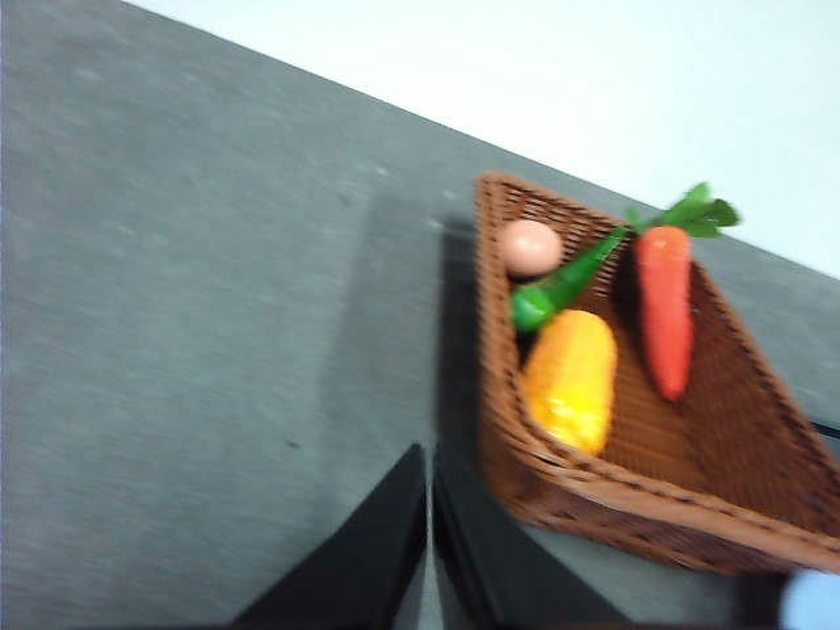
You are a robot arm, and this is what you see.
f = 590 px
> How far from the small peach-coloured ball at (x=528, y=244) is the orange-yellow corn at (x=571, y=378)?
approx. 16.9 centimetres
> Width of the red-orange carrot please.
approx. 3.5 centimetres
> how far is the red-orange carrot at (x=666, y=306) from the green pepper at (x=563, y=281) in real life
approx. 7.8 centimetres
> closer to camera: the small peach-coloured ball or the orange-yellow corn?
the orange-yellow corn
